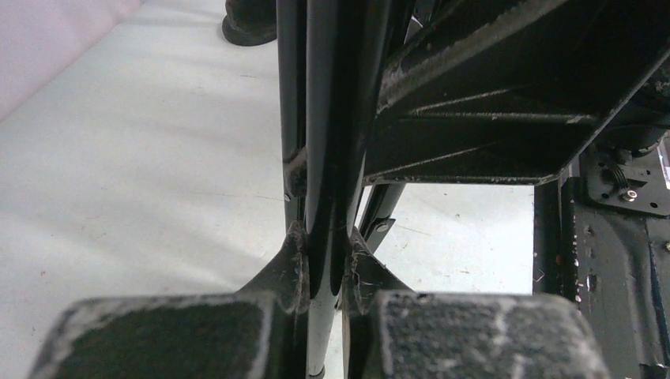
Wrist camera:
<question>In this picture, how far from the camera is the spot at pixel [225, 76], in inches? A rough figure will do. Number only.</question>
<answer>20</answer>
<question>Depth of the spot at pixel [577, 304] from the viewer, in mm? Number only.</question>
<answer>280</answer>
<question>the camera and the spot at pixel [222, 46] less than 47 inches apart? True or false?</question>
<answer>true</answer>
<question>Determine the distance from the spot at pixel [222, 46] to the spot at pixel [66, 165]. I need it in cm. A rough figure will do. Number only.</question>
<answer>28</answer>
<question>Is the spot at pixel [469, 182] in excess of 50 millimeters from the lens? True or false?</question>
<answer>true</answer>
